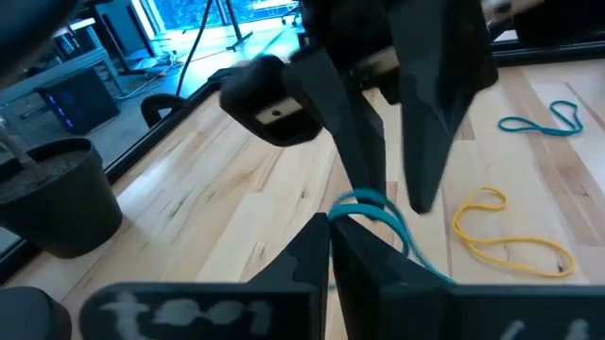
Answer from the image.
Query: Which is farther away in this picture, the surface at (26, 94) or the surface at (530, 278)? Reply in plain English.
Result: The surface at (26, 94) is farther.
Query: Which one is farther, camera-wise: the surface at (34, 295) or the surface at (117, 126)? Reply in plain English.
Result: the surface at (117, 126)
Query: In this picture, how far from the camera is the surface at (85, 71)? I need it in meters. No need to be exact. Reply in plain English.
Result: Approximately 2.63 metres.
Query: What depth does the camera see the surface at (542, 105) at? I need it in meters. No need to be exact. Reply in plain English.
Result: Somewhere near 0.40 metres.
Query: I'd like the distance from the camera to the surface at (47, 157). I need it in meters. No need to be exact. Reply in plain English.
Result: Depth: 0.35 metres.
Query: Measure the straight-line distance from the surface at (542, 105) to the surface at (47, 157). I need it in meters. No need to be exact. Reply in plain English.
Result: 0.62 metres or so.
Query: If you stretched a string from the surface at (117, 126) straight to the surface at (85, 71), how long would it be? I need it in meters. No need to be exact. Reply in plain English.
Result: approx 0.54 metres
